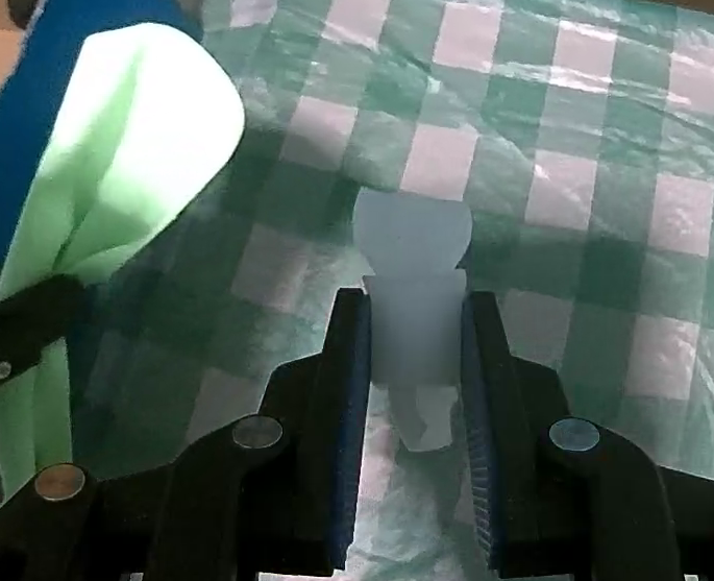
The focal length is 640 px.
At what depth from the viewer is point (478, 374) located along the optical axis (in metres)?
0.098

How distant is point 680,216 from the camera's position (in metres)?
0.267

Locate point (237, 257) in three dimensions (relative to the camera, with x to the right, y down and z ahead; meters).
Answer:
(-0.054, -0.014, 0.290)

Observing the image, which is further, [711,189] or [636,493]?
[711,189]

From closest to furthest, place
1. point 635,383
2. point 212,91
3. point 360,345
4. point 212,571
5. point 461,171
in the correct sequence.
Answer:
point 212,571 < point 360,345 < point 212,91 < point 635,383 < point 461,171

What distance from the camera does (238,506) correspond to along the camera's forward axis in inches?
2.93

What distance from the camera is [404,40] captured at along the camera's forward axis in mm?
304

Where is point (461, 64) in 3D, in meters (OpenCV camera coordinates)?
(0.051, -0.110, 0.298)

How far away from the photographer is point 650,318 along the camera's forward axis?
10.35 inches

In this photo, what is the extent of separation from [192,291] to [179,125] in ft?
0.450

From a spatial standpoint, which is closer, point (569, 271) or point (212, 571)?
point (212, 571)

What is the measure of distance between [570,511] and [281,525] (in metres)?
0.035

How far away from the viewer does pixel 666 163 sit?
0.272 metres

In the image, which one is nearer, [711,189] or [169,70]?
[169,70]

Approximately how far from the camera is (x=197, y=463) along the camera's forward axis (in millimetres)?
80

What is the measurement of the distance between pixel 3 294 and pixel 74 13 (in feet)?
0.466

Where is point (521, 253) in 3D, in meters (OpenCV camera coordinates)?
(0.073, -0.015, 0.279)

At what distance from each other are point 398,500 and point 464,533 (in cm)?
3.1

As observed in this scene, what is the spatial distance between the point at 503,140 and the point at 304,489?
242mm

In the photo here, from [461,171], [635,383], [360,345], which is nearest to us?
[360,345]

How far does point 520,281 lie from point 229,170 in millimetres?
144

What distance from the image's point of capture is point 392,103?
0.300m

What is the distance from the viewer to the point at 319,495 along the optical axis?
7.9 cm
